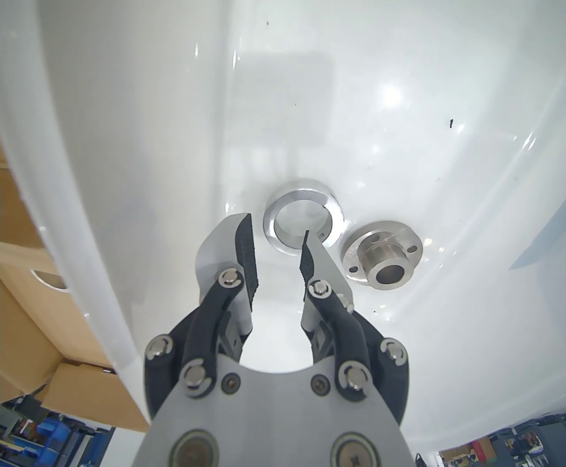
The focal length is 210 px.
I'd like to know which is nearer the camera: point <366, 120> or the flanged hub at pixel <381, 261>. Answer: Point <366, 120>, by the look of it.
